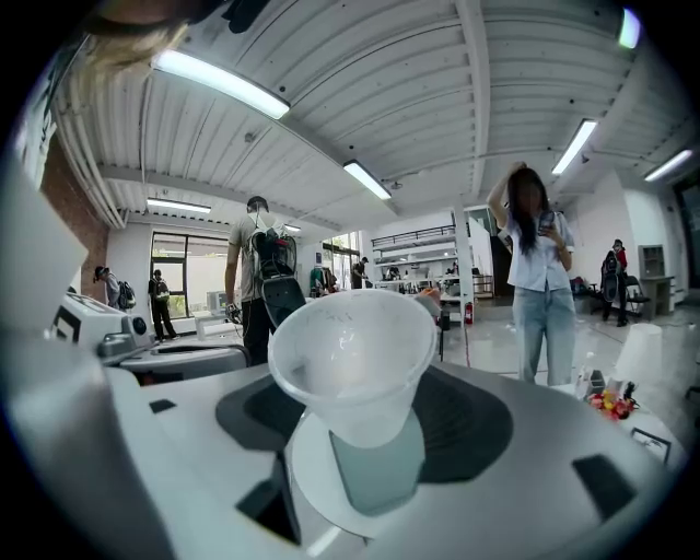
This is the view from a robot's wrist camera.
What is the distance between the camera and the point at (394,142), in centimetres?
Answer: 186 cm.
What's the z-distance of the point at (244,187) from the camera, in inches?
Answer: 97 in.
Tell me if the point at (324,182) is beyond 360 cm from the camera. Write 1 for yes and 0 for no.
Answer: 0
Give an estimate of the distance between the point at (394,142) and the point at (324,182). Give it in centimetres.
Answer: 140 cm.
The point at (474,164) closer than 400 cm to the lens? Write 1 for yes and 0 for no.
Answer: 1
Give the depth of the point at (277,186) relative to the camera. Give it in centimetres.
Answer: 265 cm.
